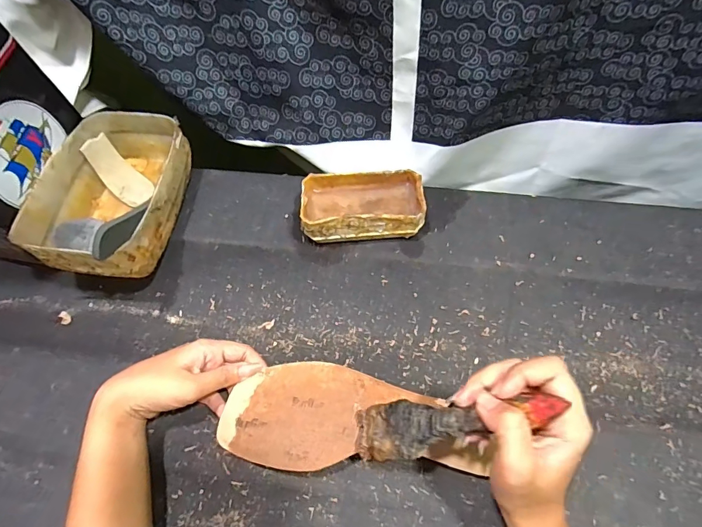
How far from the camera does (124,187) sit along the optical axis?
47.3cm

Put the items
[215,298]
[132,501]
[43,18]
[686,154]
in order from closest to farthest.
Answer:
[132,501]
[215,298]
[43,18]
[686,154]

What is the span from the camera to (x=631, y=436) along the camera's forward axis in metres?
0.343

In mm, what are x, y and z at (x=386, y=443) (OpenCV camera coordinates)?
(26, 132, 302)

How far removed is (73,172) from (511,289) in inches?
19.02

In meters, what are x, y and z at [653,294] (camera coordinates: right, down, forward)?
(0.301, 0.031, 0.410)

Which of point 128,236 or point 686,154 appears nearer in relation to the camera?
point 128,236

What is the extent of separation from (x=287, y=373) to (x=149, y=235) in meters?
0.193

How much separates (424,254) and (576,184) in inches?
14.99

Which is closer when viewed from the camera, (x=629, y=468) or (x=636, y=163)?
(x=629, y=468)

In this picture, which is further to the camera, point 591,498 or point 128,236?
point 128,236

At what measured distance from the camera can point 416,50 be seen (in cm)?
46.1

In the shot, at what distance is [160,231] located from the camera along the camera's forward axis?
0.420 metres

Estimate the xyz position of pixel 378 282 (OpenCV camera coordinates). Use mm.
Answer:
(29, 20, 439)

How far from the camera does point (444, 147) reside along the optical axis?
0.564 m

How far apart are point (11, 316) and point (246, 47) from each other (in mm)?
409

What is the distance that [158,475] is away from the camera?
35.0cm

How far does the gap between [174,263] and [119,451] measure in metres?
0.212

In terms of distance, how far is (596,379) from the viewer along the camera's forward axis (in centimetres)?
39.3

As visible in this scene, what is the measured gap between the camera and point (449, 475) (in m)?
0.337

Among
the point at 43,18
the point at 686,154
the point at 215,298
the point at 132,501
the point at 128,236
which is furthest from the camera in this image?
the point at 686,154

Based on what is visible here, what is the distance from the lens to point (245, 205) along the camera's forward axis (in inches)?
18.60

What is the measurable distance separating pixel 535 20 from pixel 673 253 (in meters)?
0.280
